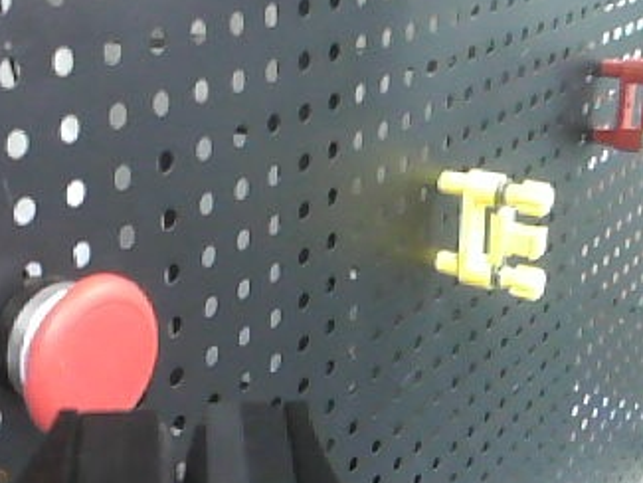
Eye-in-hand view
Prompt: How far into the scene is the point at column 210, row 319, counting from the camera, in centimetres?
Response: Along the camera's viewing axis, the point at column 210, row 319 is 29.1 cm out.

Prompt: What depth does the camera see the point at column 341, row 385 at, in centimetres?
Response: The depth at the point at column 341, row 385 is 36.1 cm.

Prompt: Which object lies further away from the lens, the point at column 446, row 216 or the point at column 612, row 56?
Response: Of the pair the point at column 446, row 216 and the point at column 612, row 56, the one farther out is the point at column 612, row 56.

